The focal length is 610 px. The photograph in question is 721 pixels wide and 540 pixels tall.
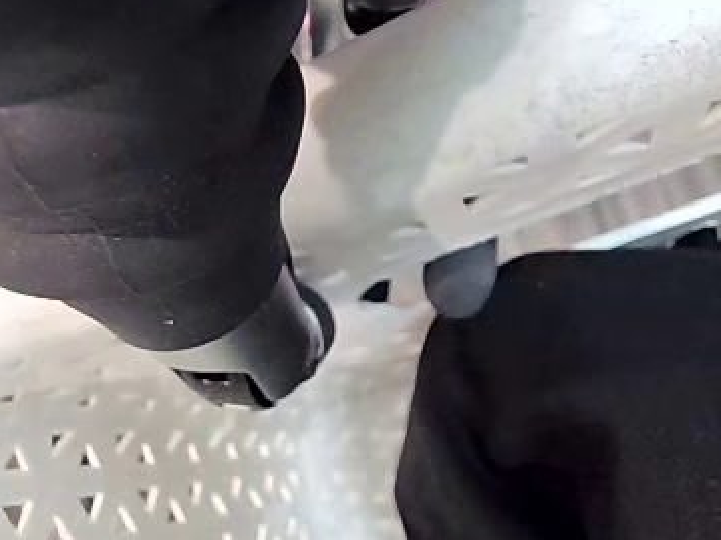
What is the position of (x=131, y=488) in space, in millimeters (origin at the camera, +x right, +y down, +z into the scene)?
(-58, 56, 159)

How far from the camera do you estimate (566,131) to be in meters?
0.086

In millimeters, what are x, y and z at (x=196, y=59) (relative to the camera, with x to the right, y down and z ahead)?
(-13, -17, 49)

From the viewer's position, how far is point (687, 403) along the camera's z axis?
12.3 cm

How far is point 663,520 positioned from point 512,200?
0.069m

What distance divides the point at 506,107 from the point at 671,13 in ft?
0.077

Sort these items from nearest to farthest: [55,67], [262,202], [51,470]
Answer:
[55,67] < [262,202] < [51,470]

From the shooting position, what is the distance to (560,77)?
8.2cm

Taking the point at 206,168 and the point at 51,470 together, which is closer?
the point at 206,168

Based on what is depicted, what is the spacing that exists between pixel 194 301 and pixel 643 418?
0.099m

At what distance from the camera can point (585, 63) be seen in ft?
0.265

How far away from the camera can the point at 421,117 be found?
0.290 ft

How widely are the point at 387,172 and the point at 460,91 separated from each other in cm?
1.6

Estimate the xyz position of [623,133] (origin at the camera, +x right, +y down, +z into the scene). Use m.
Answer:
(0.039, -0.020, 0.088)

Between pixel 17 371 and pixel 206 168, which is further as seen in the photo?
pixel 17 371

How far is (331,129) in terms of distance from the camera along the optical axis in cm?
9.2

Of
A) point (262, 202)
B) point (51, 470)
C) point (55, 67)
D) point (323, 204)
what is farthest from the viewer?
point (51, 470)

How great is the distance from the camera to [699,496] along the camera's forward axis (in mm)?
113

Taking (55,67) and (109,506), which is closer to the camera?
(55,67)

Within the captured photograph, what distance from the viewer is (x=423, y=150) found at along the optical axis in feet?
0.295

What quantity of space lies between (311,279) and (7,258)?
5.7cm

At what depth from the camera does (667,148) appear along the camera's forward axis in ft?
0.312

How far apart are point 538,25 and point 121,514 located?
14.6 centimetres
